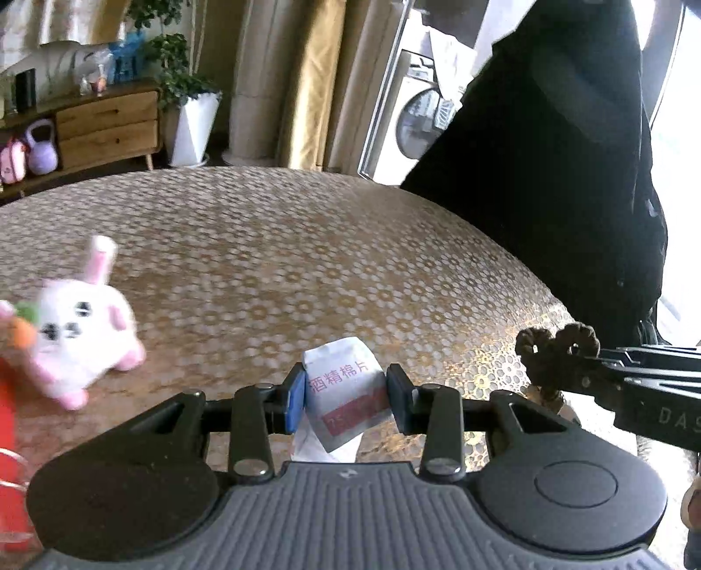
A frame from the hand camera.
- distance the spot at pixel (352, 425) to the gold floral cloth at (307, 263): 289mm
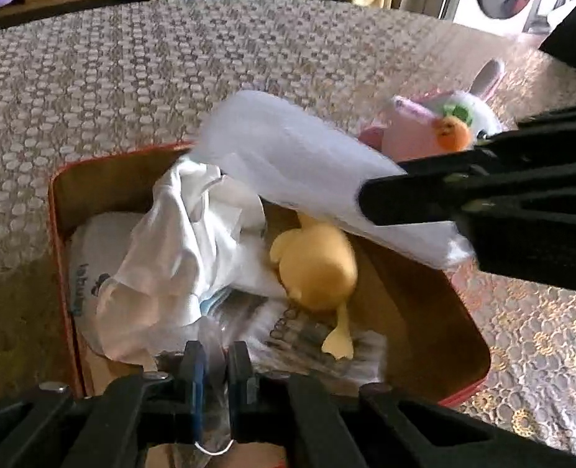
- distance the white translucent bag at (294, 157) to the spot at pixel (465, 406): 181mm
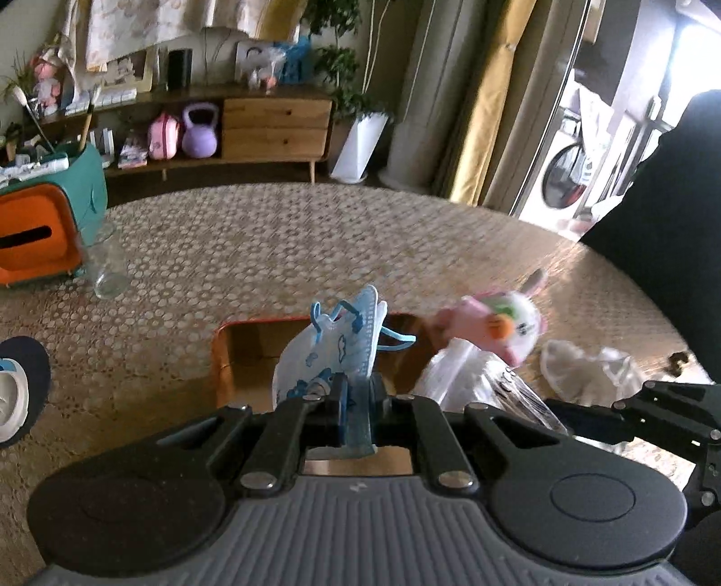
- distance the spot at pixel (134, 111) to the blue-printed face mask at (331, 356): 1792mm
